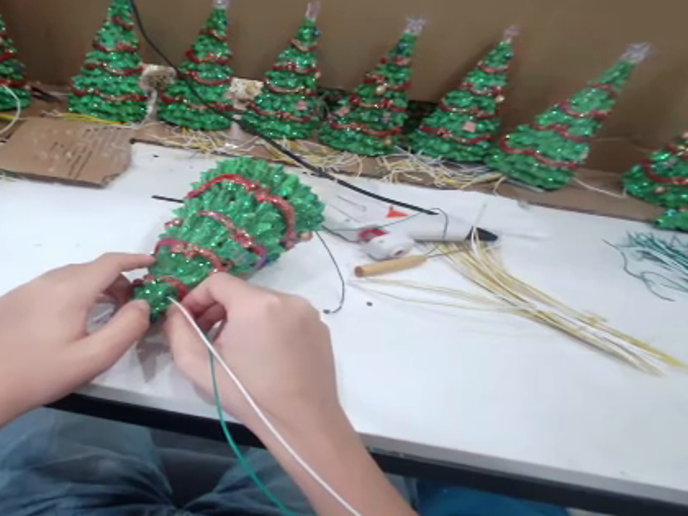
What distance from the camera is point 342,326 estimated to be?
0.357 metres

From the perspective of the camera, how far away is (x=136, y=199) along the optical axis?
16.92 inches

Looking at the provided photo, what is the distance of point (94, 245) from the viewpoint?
1.157ft

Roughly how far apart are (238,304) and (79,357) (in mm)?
83

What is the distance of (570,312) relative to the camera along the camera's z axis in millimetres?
431

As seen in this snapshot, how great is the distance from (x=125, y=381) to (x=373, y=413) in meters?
0.135

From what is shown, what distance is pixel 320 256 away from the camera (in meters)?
0.423

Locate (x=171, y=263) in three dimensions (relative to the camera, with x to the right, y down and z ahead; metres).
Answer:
(-0.101, 0.004, 0.292)

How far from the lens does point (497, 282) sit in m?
0.465

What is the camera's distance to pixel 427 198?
0.565 metres

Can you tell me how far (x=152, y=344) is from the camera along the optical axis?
28.1 cm

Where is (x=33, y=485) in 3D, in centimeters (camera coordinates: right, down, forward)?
(-24.6, 24.6, 36.5)

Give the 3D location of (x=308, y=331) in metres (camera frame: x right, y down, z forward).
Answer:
(-0.018, 0.047, 0.252)

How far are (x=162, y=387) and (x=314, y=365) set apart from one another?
0.083 meters

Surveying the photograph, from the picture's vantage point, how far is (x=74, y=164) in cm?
44.1

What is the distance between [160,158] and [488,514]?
65.2 cm
